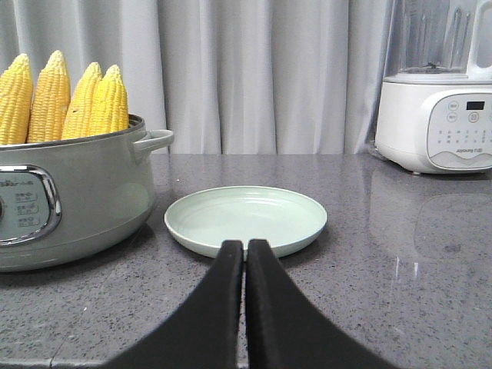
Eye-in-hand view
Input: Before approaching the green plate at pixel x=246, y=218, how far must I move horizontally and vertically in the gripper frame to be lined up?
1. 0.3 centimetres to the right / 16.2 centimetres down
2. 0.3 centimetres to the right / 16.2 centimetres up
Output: 1
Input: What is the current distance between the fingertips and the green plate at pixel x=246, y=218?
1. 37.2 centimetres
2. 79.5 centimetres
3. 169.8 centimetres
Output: 1
